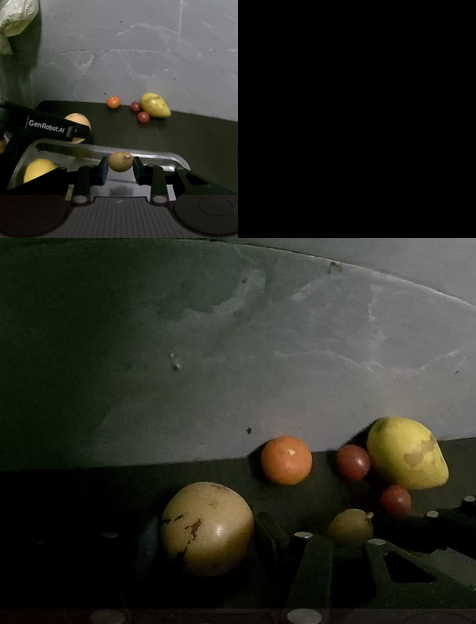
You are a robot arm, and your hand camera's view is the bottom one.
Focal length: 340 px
<question>Guess how far the spot at pixel [429, 479] is from the lens. Answer in m. A rough figure will do. Just the number.</question>
<answer>0.21</answer>
<question>Which one is more distant from the lens: the large round tan fruit at [207, 528] or the orange mandarin at [286, 459]?</question>
<answer>orange mandarin</answer>
<question>If I'm looking through this camera, how far away is the grey veined stone floor at [338, 334] in m? A rough figure will do. Just the number.</question>
<answer>0.16</answer>
<question>What's farther from the viewpoint: the yellow mango at [407, 453] or the spot at pixel [186, 523]?</question>
<answer>yellow mango at [407, 453]</answer>
<question>Could you check if the spot at pixel [389, 491] is closer to the camera than 0.11 m? Reply YES or NO.</question>
<answer>NO.</answer>
<question>Does the spot at pixel [217, 474] or the spot at pixel [165, 240] sit farther from the camera?</question>
<answer>spot at pixel [217, 474]</answer>
<question>I'd like the distance from the camera to the spot at pixel [80, 377]. Answer in m. A rough figure will do. Just the number.</question>
<answer>0.14</answer>
